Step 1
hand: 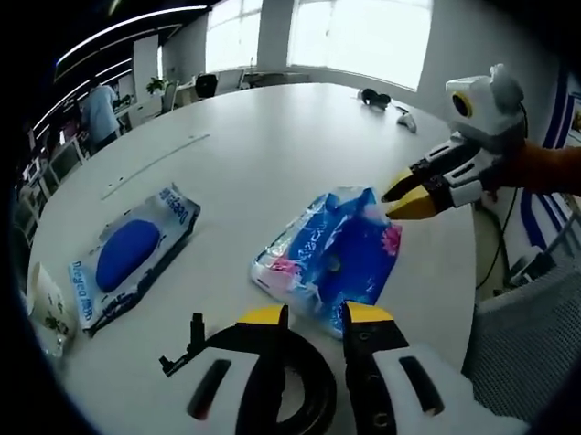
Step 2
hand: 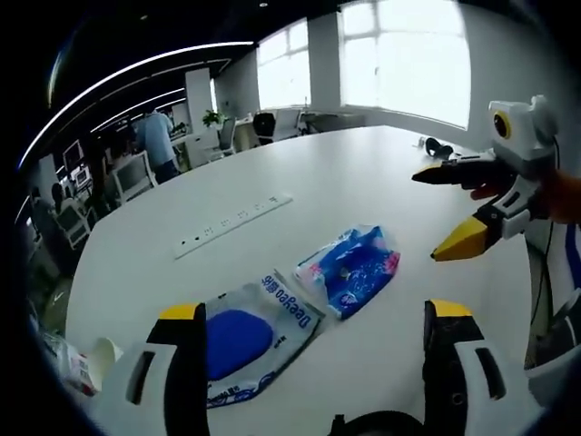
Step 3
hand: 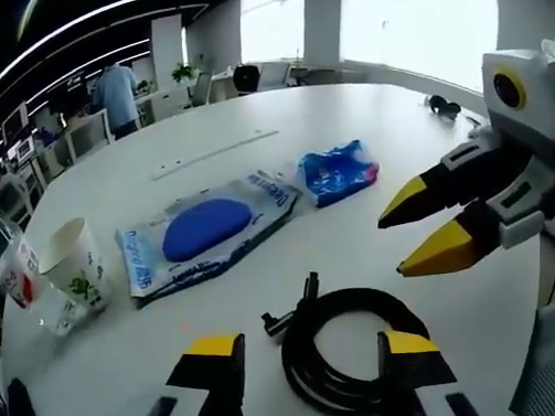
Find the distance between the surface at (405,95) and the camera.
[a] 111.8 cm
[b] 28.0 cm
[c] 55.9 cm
[a]
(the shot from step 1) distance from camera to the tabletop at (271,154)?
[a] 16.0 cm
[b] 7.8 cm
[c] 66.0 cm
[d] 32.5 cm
[d]
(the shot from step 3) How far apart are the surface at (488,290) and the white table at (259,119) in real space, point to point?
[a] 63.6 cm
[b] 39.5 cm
[a]
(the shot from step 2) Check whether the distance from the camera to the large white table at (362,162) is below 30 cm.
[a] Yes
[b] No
[b]
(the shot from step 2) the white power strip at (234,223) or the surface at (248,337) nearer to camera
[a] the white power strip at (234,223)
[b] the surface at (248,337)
[b]
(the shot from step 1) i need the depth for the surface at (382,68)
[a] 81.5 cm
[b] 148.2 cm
[b]
